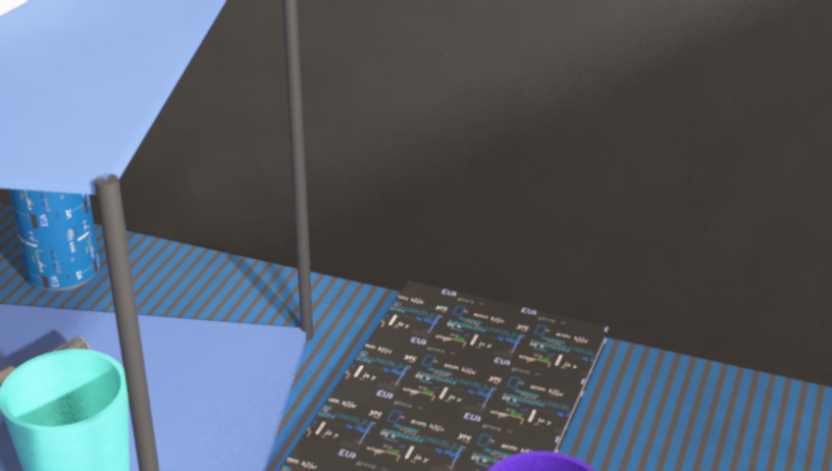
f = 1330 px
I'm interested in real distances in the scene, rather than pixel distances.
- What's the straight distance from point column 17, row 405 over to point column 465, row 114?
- 61.3 centimetres.
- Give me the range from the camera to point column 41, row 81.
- 54.5 centimetres.
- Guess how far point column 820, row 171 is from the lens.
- 113.3 centimetres.
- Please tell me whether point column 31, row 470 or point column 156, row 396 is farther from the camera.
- Point column 156, row 396.
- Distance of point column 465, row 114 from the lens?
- 122.8 centimetres.
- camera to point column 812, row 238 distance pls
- 117.0 centimetres.
